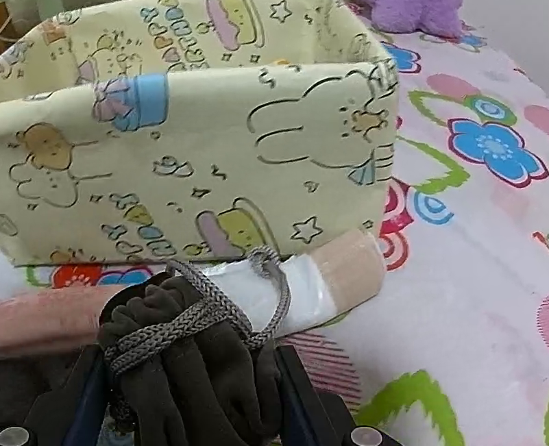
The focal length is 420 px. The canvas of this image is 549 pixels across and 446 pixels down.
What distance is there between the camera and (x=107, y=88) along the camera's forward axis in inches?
5.21

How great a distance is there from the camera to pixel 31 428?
68 millimetres

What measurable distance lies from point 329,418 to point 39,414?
2.50 inches

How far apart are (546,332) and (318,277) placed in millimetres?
119

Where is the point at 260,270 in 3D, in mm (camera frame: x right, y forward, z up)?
(-5, 149, -17)

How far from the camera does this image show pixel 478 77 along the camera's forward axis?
14.70 inches

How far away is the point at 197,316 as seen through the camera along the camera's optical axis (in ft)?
0.333

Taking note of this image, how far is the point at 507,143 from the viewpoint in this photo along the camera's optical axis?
0.929ft

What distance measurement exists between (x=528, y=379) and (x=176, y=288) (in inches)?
6.09

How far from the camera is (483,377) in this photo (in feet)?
0.509

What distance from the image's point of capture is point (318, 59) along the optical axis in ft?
0.832

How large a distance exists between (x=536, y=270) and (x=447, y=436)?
10.9 centimetres

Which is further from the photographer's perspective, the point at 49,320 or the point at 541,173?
the point at 541,173

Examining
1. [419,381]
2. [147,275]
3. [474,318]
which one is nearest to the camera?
[419,381]

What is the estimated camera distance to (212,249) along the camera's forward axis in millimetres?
191

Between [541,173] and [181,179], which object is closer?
[181,179]

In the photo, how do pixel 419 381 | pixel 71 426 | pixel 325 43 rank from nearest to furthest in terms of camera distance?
pixel 71 426 → pixel 419 381 → pixel 325 43

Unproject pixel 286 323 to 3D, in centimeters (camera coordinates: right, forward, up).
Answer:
(0.6, 16.8, -4.0)

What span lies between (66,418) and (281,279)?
0.290ft

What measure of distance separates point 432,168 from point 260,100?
6.25 inches

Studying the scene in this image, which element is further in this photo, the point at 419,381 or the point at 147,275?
the point at 147,275

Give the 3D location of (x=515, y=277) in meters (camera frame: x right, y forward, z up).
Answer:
(0.127, 0.192, -0.025)

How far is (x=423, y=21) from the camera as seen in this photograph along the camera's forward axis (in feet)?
1.490
